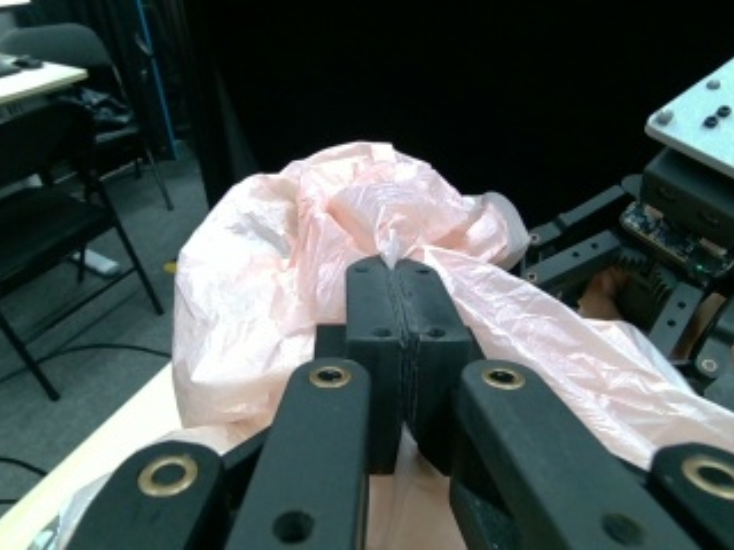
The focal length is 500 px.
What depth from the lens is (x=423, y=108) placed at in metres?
1.28

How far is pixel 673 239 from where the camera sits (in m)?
0.21

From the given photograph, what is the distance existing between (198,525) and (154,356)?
64.66 inches

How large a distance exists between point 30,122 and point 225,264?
1.29 meters

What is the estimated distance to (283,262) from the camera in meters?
0.13

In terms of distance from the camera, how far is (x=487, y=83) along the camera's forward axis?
45.40 inches

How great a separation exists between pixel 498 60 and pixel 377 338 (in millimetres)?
1174

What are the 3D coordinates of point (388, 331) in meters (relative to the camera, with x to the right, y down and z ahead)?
(0.003, 0.009, 0.082)

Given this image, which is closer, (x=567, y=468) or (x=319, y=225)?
(x=567, y=468)

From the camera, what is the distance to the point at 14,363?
1502 millimetres

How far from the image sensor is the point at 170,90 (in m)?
2.32

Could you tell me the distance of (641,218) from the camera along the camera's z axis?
222 millimetres

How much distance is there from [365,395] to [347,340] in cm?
1.4

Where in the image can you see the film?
(365, 216)

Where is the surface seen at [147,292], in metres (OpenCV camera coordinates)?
(-0.737, 0.058, 1.635)

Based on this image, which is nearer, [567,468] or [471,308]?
[567,468]

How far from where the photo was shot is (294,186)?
0.493ft

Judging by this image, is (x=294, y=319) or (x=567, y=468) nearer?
(x=567, y=468)
